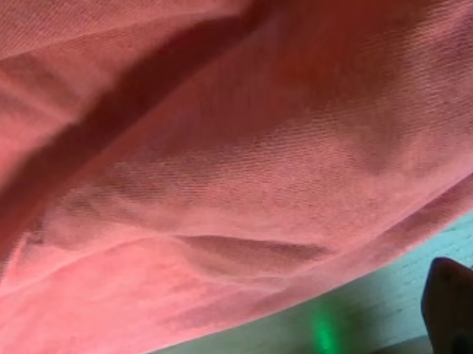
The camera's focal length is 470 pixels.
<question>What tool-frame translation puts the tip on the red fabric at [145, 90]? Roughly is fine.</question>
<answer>Relative to the gripper's fingertips, the red fabric is positioned 1 centimetre left, 2 centimetres up and 6 centimetres forward.</answer>
